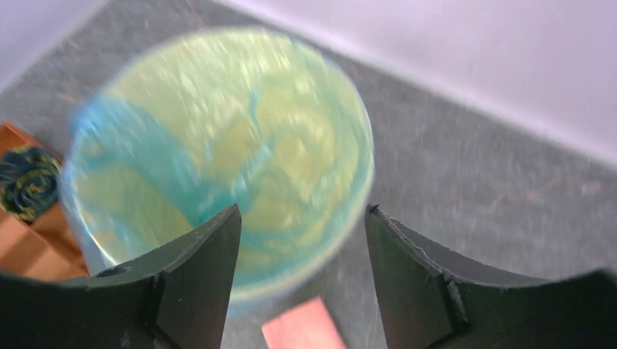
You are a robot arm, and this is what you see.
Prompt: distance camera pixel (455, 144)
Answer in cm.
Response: 53.5

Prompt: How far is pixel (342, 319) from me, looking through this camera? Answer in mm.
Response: 422

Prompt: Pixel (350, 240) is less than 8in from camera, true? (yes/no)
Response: no

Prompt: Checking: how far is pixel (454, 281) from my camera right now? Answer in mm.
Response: 65

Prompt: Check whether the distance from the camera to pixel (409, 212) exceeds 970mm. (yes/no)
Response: no

